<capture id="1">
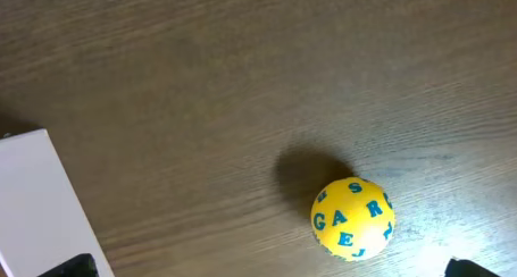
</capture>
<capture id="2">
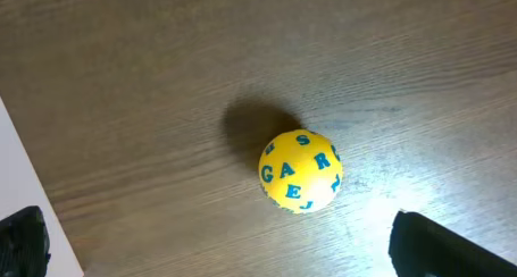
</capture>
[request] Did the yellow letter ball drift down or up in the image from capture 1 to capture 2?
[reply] Up.
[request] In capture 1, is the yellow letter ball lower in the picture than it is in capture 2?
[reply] Yes.
